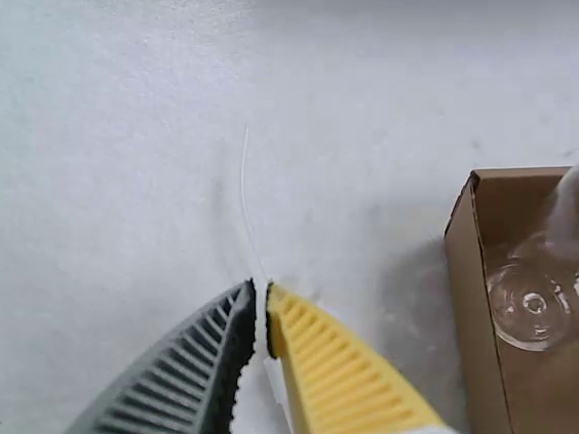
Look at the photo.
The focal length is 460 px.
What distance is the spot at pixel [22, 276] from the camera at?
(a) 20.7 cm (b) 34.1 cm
(a) 20.7 cm
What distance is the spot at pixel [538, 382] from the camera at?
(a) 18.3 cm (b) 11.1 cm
(a) 18.3 cm
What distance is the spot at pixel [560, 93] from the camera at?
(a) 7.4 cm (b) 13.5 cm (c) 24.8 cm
(c) 24.8 cm
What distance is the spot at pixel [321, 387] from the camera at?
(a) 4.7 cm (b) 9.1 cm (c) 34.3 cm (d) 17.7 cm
(b) 9.1 cm
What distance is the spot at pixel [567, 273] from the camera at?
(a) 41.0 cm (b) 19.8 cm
(b) 19.8 cm
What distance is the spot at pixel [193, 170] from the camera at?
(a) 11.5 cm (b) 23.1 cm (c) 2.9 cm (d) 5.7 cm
(b) 23.1 cm
